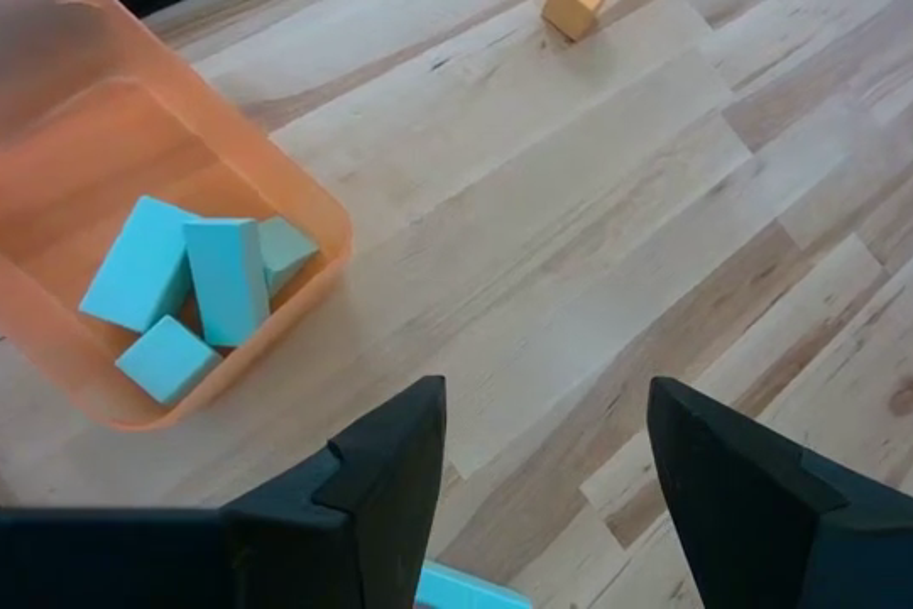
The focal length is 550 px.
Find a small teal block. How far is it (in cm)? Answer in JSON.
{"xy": [169, 357], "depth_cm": 24.8}
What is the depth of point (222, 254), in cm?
25.2
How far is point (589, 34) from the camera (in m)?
0.380
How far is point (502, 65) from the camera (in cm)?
35.9
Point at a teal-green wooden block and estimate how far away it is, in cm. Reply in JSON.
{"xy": [289, 247], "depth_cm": 28.6}
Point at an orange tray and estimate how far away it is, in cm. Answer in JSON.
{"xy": [98, 126], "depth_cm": 29.1}
